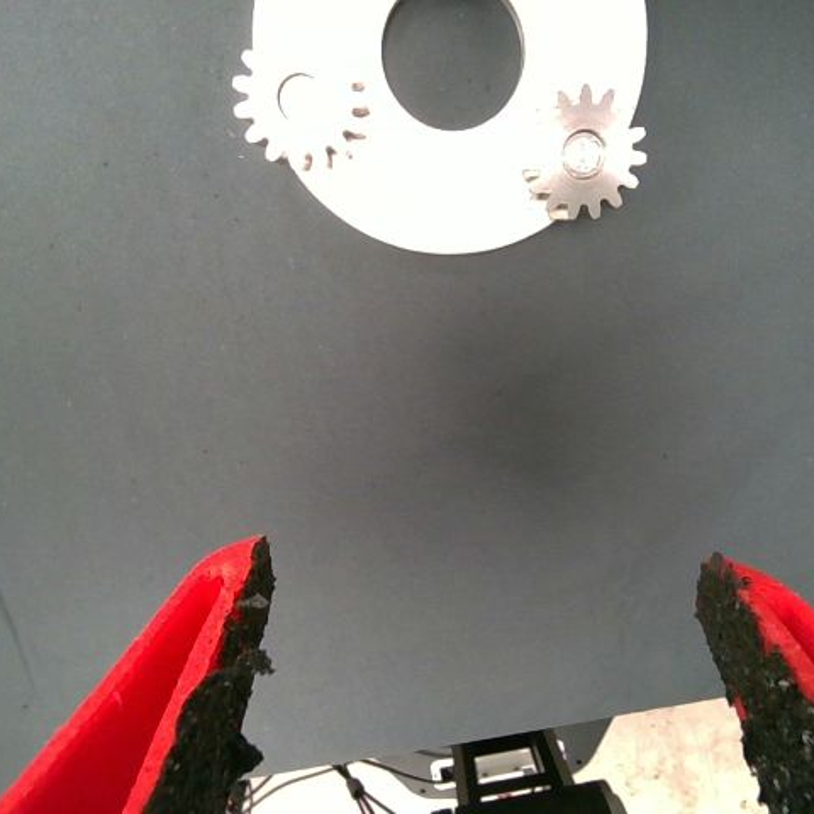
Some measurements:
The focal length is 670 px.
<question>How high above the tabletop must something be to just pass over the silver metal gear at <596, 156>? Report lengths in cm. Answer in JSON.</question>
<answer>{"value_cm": 2.9}</answer>
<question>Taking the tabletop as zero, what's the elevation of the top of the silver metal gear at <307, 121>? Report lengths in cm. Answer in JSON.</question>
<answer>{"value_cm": 2.3}</answer>
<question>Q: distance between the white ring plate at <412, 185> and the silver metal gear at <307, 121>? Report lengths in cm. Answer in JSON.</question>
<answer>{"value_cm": 4.5}</answer>
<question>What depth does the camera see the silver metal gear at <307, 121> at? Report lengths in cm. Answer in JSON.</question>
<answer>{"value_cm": 22.8}</answer>
